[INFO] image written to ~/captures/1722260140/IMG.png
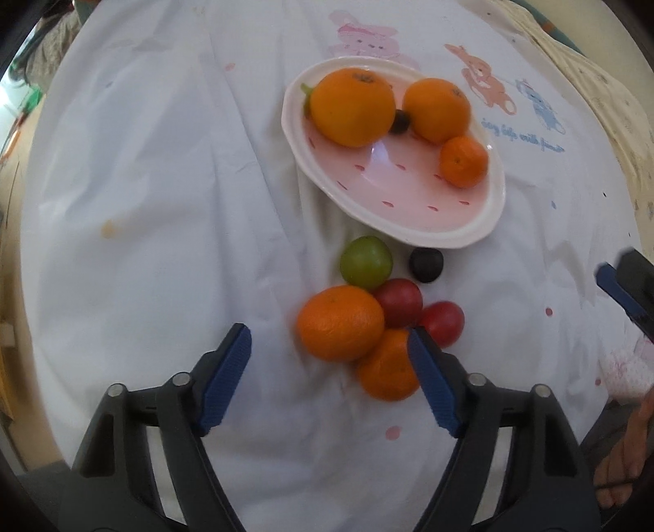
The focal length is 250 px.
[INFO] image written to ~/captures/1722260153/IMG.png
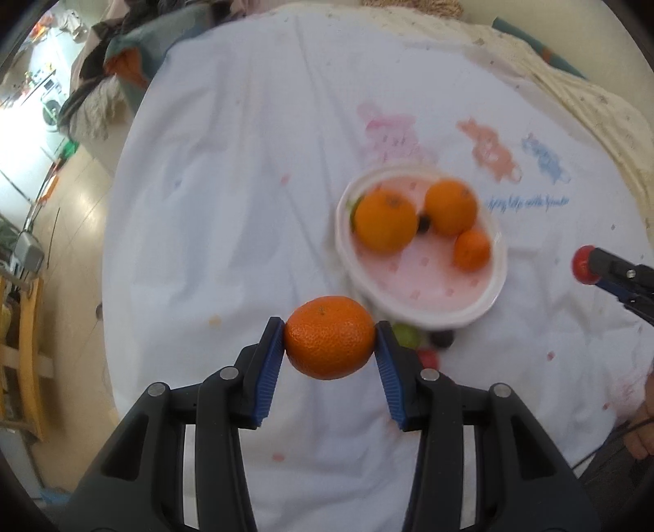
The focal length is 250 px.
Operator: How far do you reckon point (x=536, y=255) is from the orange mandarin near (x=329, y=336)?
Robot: ~12.4 in
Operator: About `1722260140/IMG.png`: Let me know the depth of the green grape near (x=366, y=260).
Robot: ~5.6 in
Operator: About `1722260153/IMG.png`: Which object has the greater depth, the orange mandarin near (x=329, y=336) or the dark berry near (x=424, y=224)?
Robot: The dark berry
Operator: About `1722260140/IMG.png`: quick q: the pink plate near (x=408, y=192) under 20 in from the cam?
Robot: Yes
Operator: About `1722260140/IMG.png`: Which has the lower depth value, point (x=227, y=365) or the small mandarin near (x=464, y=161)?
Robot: Point (x=227, y=365)
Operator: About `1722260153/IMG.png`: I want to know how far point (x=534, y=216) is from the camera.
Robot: ~10.8 in
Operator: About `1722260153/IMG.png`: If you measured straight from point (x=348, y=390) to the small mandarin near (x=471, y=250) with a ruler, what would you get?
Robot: ~7.0 in
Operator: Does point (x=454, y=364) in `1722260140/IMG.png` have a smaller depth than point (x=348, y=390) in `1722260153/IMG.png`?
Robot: Yes
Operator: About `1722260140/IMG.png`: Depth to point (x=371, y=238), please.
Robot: ~5.8 in
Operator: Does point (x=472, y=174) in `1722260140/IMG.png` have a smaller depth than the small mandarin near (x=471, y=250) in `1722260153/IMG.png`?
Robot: Yes
